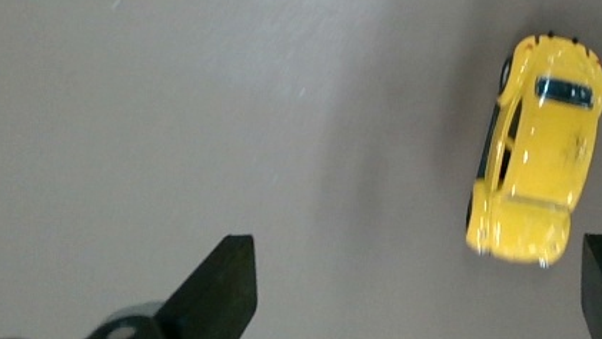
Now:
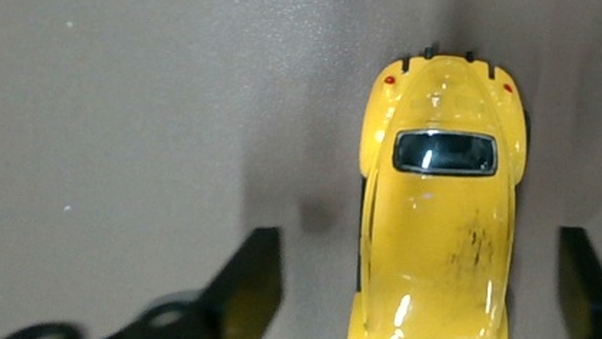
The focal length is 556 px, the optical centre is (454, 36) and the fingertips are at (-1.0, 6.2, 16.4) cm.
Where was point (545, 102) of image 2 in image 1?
out of view
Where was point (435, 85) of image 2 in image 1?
[556, 53]
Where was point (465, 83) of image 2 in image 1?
[573, 55]
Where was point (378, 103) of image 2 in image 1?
[521, 58]
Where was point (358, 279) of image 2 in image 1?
[484, 155]
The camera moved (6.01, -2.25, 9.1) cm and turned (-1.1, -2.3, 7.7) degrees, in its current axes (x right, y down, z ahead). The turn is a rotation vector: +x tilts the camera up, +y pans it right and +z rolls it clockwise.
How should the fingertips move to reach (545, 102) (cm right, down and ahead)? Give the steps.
Match in image 1: out of view, so can't triangulate
Depth by eye: about 17.2 cm
Right of the camera = (x - centre x) * depth / focal length = (545 - 454) * 17.2 / 556 = 2.8 cm
Down from the camera = (y - centre y) * depth / focal length = (102 - 36) * 17.2 / 556 = 2.0 cm
From the fingertips = (right, down, depth) - fingertips = (2.8, 2.0, 17.2) - (-1.0, 6.2, 16.4) = (3.8, -4.2, 0.8) cm
Between the fingers? no
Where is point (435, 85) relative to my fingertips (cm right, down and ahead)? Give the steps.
Match in image 1: (556, 53)
Lens distortion: small
Without the rotation = (556, 53) rotated by (1.1, 2.3, -7.7) degrees = (580, 27)
Parallax in x = 580 - 435 = 145 px
Pixels from centre = 580 - 454 = 126 px
Depth = (focal length * move right - pixels from centre * move ahead) / parallax = (556 * 6.01 - 126 * 9.1) / 145 = (3341.56 - 1146.6) / 145 = 2194.96 / 145 = 15.1 cm
Right of the camera = (x - centre x) * depth / focal length = (435 - 454) * 15.1 / 556 = -0.5 cm
Down from the camera = (y - centre y) * depth / focal length = (85 - 36) * 15.1 / 556 = 1.3 cm
From the fingertips = (right, down, depth) - fingertips = (-0.5, 1.3, 15.1) - (-1.0, 6.2, 16.4) = (0.5, -4.9, -1.3) cm
Between the fingers? no
